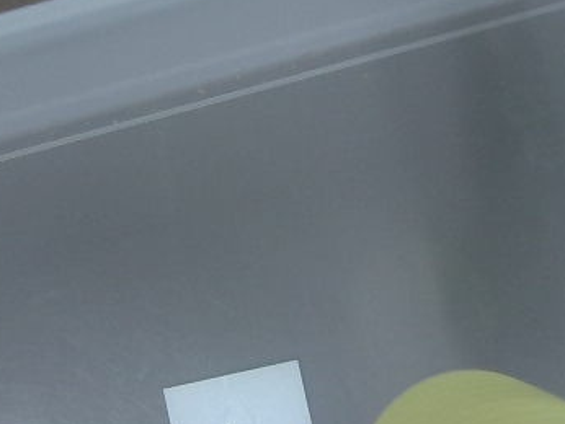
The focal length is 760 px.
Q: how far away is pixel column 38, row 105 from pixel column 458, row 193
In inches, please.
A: 5 in.
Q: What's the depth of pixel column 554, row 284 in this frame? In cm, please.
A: 25 cm.
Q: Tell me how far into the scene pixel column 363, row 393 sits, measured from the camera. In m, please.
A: 0.25 m.
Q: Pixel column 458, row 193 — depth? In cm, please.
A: 25 cm.
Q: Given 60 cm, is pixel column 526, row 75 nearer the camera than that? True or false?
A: True.
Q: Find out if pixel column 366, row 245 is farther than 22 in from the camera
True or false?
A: False.
